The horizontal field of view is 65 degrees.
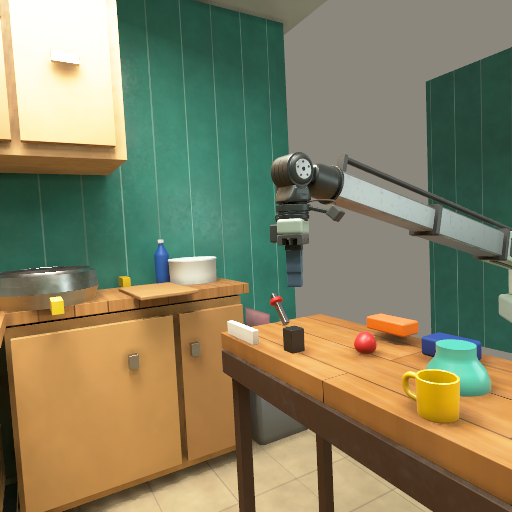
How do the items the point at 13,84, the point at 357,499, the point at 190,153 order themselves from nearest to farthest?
the point at 13,84
the point at 357,499
the point at 190,153

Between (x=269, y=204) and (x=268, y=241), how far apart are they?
24.9 centimetres

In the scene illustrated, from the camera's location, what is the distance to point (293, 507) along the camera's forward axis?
5.473 feet

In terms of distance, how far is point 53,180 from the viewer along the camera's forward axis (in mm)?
2030

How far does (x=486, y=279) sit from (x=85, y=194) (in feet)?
10.992

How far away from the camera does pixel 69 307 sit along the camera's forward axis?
1.611 meters

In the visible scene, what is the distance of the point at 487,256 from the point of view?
1.216 meters

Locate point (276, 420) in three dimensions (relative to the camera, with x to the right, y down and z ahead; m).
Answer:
(0.112, 0.901, 2.181)

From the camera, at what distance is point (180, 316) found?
182.5 cm

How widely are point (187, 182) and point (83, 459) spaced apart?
1.510 metres

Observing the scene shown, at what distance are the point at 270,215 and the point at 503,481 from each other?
7.397 feet

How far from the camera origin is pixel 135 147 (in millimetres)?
2228

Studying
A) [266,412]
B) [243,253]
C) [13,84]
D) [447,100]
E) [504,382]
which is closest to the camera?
[504,382]

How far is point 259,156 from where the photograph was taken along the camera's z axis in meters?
2.627

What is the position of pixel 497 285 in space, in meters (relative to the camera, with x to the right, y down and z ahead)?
(2.115, 0.258, 3.487)

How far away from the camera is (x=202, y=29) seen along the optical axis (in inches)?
94.61

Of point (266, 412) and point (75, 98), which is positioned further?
point (266, 412)

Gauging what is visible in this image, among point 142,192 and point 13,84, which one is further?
point 142,192

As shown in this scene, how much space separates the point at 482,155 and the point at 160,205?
2.886 m

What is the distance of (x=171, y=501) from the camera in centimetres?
174.4

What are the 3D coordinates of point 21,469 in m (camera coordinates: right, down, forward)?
(-0.920, 0.838, 1.562)

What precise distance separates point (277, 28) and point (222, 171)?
42.04 inches

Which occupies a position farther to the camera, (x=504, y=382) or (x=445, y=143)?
(x=445, y=143)
